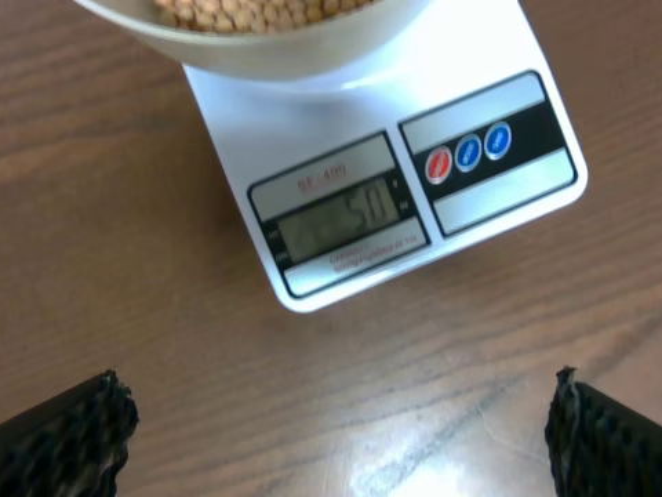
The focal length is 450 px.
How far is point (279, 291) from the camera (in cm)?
19.9
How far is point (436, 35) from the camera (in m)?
0.198
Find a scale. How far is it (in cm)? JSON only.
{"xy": [397, 156], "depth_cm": 19.8}
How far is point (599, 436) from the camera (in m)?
0.082
